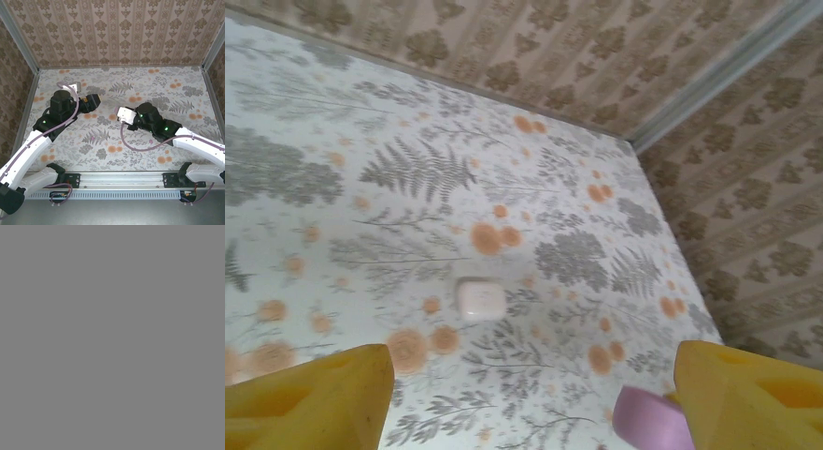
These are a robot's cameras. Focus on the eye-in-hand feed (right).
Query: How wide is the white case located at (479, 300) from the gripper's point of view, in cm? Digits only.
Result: 5.8
